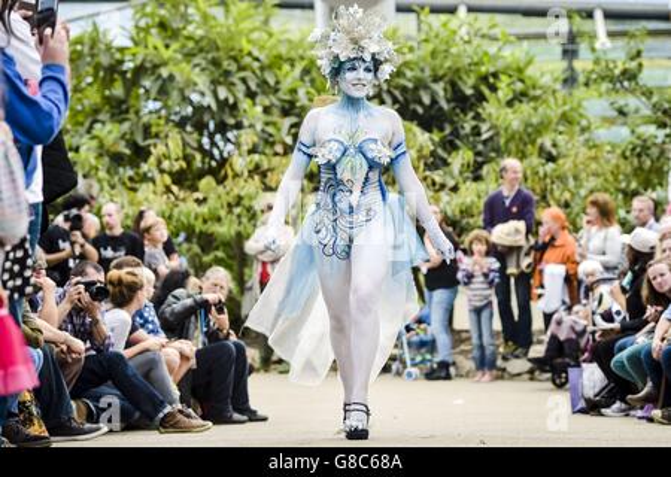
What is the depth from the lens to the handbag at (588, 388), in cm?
1327.3
